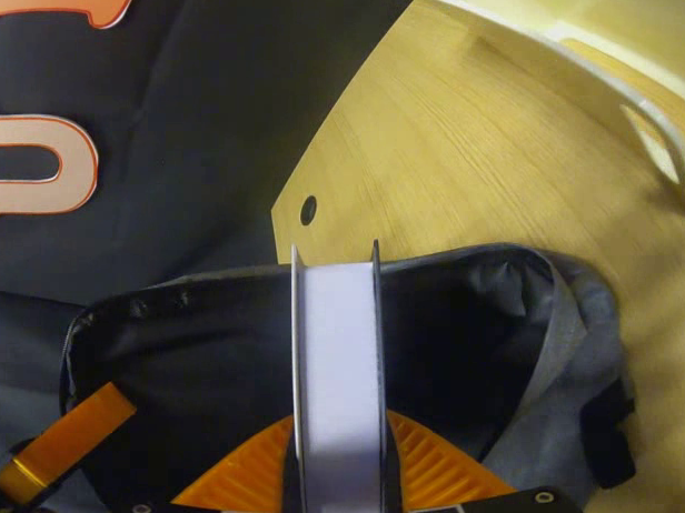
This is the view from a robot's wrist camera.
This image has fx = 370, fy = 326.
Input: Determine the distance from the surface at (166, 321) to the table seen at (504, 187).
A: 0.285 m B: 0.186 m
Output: A
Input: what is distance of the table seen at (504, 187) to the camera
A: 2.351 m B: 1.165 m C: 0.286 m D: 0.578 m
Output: C
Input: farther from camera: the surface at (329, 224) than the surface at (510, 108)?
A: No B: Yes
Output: B
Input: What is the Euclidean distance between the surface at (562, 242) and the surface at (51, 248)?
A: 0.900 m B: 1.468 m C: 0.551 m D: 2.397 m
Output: A
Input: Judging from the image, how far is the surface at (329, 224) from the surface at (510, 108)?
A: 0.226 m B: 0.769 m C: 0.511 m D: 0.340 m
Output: D
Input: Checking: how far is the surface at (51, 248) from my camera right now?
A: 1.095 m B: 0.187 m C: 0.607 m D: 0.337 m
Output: C
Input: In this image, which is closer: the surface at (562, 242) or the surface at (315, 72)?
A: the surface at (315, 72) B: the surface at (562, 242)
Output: B
